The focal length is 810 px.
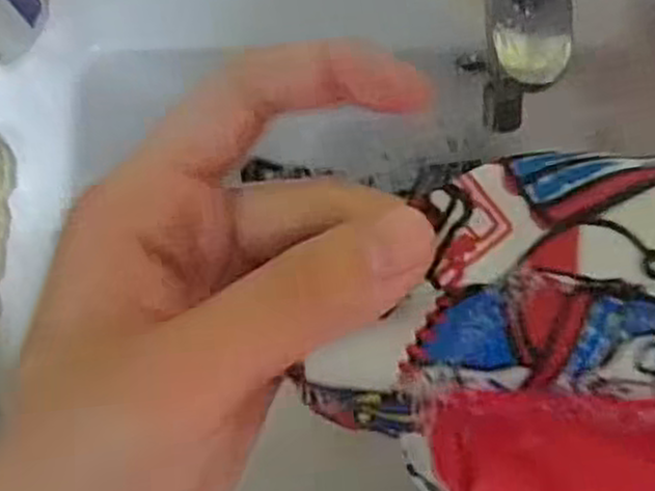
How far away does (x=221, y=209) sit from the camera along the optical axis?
18.3 cm

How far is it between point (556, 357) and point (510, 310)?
0.012m

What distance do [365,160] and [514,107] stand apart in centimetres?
22.5

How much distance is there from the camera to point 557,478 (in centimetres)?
15.2

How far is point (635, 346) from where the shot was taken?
0.144 meters

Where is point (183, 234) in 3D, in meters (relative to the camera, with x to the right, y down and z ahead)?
(-0.030, -0.003, 0.177)

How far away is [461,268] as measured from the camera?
15.1cm

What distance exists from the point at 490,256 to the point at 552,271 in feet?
0.039

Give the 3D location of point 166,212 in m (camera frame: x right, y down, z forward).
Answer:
(-0.034, -0.007, 0.175)

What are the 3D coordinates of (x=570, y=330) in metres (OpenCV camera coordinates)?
(0.045, 0.016, 0.145)

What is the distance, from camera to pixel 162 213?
175mm

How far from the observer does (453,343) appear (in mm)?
152

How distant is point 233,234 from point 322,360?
3.8cm

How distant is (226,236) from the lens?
0.184 meters

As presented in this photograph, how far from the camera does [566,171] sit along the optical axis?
0.150 metres

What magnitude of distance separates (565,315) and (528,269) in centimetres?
1.1

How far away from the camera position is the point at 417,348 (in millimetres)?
154
